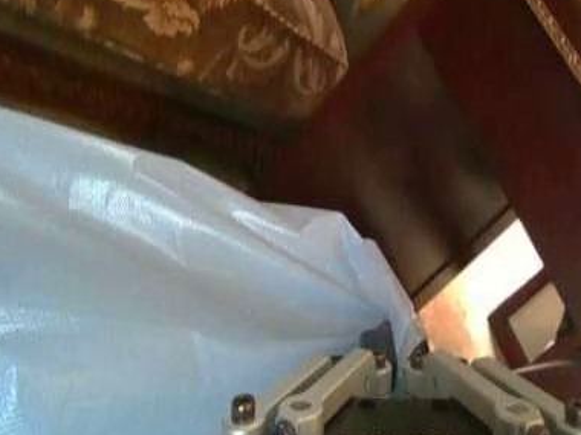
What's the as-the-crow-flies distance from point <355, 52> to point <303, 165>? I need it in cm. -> ~61.1 centimeters
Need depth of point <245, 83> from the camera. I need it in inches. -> ~40.0 inches
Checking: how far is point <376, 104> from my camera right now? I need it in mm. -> ~692 millimeters
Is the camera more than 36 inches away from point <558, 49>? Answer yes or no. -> no
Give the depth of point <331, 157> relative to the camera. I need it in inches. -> ~28.4 inches
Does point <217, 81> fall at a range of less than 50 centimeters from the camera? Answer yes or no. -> no
